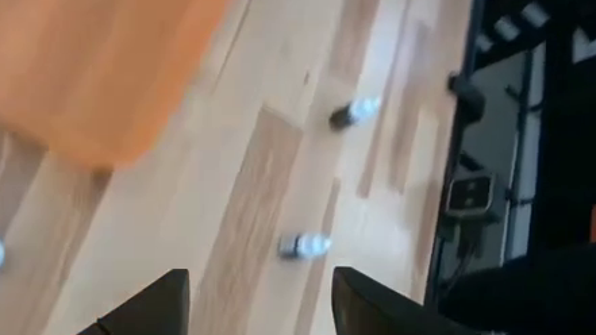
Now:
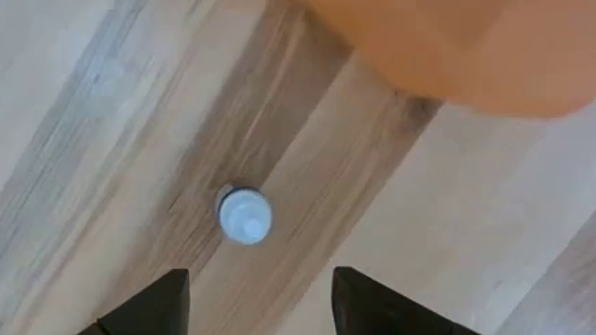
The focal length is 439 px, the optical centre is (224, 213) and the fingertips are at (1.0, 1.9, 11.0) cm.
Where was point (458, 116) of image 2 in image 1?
[124, 181]
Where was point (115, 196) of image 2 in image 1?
out of view
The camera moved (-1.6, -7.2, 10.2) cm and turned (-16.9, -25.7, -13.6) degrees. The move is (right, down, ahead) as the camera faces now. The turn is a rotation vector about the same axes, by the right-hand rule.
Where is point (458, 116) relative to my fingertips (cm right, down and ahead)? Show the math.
Match in image 1: (124, 181)
Lens distortion: small
Corrected for the turn = (124, 181) rotated by (16.9, 25.7, 13.6) degrees = (352, 42)
Disparity in x = 352 - 458 = -106 px
Pixels from centre = 352 - 224 = 128 px
Depth = (focal length · move right - pixels from centre · move ahead) / disparity = (439 · (-1.6) - 128 · 10.2) / (-106) = (-702.4 - 1305.6) / (-106) = -2008 / (-106) = 18.9 cm
Right of the camera = (x - centre x) · depth / focal length = (458 - 224) · 18.9 / 439 = 10.1 cm
Down from the camera = (y - centre y) · depth / focal length = (116 - 213) · 18.9 / 439 = -4.2 cm
From the fingertips = (right, down, depth) - fingertips = (10.1, -4.2, 18.9) - (1.0, 1.9, 11.0) = (9.1, -6.1, 7.9) cm
Between the fingers? no
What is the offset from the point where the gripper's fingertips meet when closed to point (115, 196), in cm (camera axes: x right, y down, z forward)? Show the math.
Match in image 1: out of view, so can't triangulate
Estimated depth ≈ 18.4 cm
Right of the camera = (x - centre x) · depth / focal length = (115 - 224) · 18.4 / 439 = -4.6 cm
Down from the camera = (y - centre y) · depth / focal length = (196 - 213) · 18.4 / 439 = -0.7 cm
From the fingertips = (right, down, depth) - fingertips = (-4.6, -0.7, 18.4) - (1.0, 1.9, 11.0) = (-5.6, -2.6, 7.4) cm
Between the fingers? no
